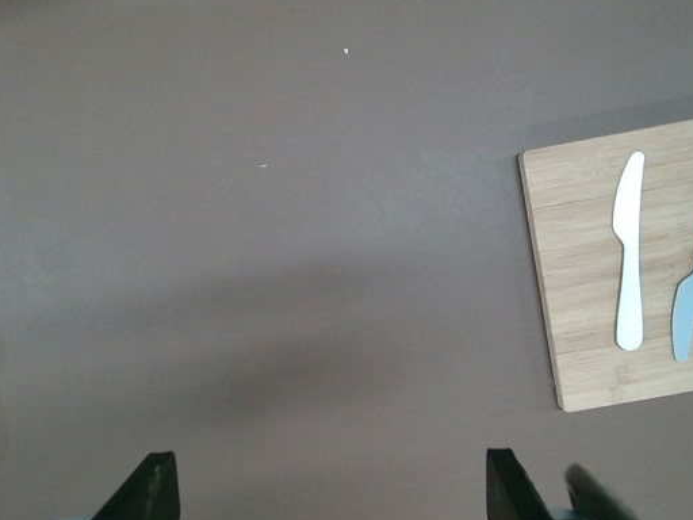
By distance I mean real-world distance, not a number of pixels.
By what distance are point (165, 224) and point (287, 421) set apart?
0.21 m

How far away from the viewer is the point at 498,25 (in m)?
0.46

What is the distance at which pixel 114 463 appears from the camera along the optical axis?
0.50 meters

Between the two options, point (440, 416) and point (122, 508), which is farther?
point (440, 416)

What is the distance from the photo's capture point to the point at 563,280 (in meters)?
0.46

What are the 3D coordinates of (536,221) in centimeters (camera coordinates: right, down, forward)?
(16.7, -3.4, 45.4)

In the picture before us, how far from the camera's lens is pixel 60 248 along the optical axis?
49.4 centimetres

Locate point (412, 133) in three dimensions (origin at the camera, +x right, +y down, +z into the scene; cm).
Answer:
(5.9, -11.4, 47.0)

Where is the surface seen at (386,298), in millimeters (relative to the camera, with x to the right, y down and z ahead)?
(37, 35, 479)

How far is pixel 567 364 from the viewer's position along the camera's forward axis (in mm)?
459

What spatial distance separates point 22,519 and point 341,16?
0.56 m

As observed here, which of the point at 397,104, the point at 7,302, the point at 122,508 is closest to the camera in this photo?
the point at 122,508

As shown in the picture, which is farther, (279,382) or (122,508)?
(279,382)

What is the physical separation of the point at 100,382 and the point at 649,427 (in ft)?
1.69

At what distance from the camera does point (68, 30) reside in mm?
484

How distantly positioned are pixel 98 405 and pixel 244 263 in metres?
0.20

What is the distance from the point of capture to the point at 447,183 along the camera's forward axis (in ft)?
1.54

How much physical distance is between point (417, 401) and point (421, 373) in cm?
2.7

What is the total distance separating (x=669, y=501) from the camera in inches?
18.58

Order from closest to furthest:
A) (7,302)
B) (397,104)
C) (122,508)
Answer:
(122,508)
(397,104)
(7,302)

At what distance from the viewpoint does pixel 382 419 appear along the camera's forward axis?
0.48 metres

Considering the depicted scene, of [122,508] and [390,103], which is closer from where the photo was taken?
[122,508]

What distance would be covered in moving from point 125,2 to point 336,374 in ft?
1.27
